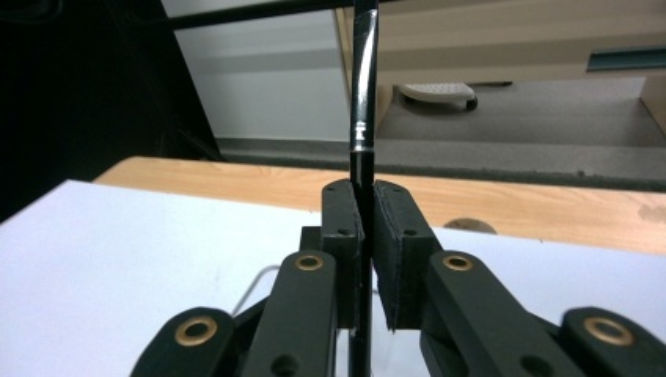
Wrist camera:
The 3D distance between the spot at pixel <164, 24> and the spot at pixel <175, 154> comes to 0.6 meters.
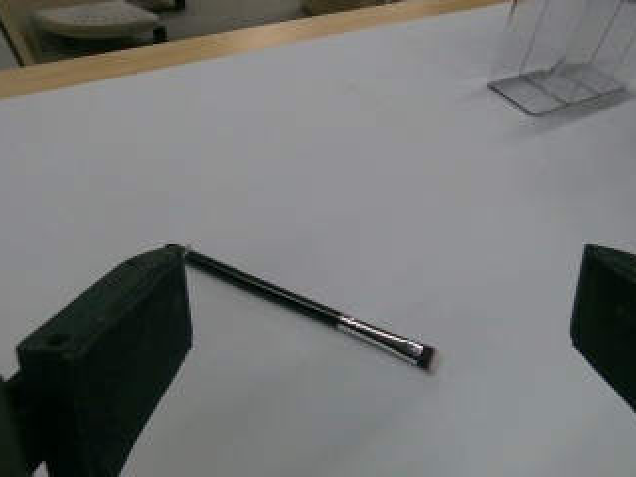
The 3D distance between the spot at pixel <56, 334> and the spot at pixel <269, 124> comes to 0.3 meters.
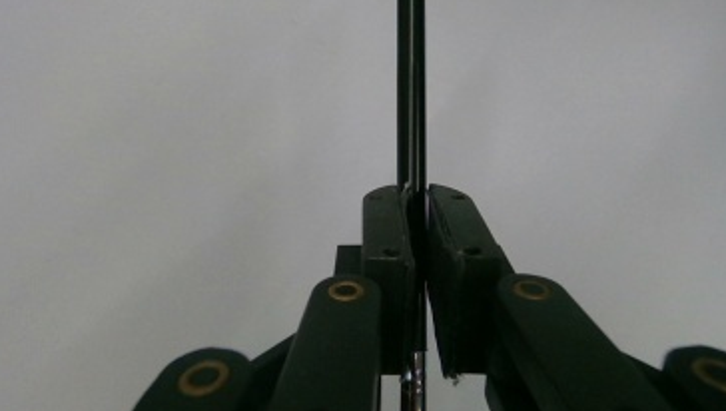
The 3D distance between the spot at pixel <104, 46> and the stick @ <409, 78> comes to 0.2 meters.
